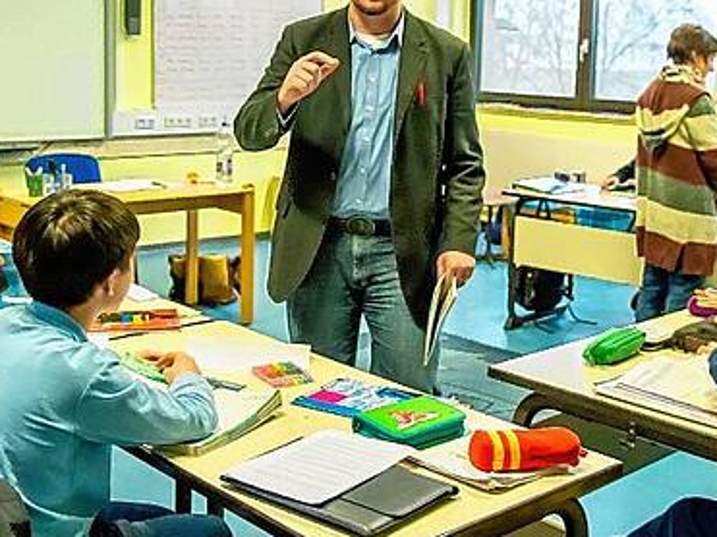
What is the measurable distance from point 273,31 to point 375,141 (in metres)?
4.95

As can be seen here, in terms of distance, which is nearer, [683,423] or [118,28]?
[683,423]

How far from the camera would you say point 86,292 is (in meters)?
1.72

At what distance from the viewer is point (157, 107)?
6909 mm

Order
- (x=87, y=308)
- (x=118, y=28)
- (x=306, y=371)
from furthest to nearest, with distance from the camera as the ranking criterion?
(x=118, y=28) > (x=306, y=371) > (x=87, y=308)

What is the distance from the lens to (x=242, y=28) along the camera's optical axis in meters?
7.16

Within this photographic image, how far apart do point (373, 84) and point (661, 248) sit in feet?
6.55

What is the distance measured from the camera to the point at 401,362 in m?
2.60

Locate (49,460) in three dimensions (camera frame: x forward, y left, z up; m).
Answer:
(1.63, 0.44, -0.27)

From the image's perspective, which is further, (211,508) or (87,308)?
(211,508)

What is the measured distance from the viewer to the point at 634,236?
5021 millimetres

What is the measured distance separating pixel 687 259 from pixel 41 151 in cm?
391

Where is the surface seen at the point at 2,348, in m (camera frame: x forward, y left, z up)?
(1.65, 0.52, -0.12)

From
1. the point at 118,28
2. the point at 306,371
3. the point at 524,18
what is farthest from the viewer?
the point at 524,18

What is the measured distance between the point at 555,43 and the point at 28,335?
6.65 meters

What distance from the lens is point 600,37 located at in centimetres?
749

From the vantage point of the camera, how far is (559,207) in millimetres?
5614

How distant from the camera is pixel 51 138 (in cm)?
647

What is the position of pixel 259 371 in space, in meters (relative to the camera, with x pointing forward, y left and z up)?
(2.18, 0.19, -0.20)

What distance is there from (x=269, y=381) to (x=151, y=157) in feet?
16.6

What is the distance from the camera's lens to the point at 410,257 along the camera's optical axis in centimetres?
257

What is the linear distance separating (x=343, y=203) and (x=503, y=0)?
6.05 meters
